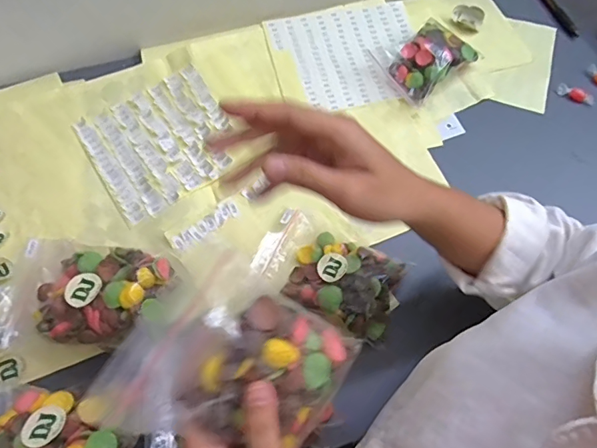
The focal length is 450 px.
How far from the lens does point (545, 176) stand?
0.564 meters

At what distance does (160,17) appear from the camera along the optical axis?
0.550m

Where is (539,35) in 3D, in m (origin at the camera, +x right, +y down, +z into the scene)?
(0.333, -0.261, 0.589)

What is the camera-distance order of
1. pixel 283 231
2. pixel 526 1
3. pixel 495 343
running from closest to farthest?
1. pixel 495 343
2. pixel 283 231
3. pixel 526 1

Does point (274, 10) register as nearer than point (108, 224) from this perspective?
No

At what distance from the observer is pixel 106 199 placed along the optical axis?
50.3cm

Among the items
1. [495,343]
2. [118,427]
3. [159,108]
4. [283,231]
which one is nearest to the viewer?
[495,343]

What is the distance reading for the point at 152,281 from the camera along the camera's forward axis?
0.398m

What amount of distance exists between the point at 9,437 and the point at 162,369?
0.112 metres

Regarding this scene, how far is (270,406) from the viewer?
245 millimetres

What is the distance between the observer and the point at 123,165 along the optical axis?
1.696ft

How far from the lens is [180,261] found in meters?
0.459

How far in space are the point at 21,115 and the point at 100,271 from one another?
27.7 cm

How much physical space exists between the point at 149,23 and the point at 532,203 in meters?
0.477

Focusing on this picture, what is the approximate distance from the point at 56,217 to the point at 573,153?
1.977 feet

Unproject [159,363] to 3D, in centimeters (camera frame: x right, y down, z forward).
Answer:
(-11.2, 11.3, 38.2)

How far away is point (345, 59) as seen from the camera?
1.879 ft

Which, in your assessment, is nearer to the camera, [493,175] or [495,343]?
[495,343]

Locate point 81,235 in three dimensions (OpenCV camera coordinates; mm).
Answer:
(-222, 11, 488)

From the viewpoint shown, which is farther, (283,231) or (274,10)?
(274,10)

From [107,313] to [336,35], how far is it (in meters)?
0.431

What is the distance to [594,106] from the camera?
1.744 ft

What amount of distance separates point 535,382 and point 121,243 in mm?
402
